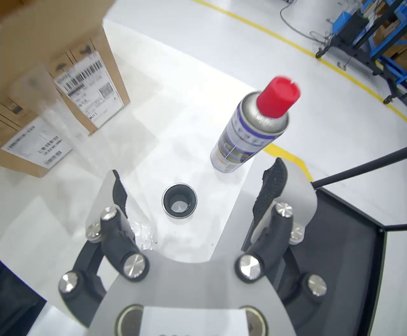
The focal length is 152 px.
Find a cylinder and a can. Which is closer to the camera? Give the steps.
Cylinder: pixel (179, 200), depth ≈ 28.4 cm
Can: pixel (251, 133), depth ≈ 17.1 cm
Depths: 17.1 < 28.4
Answer: can
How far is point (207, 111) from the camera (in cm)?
35.2
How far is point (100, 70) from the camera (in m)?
0.23
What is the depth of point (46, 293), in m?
0.21
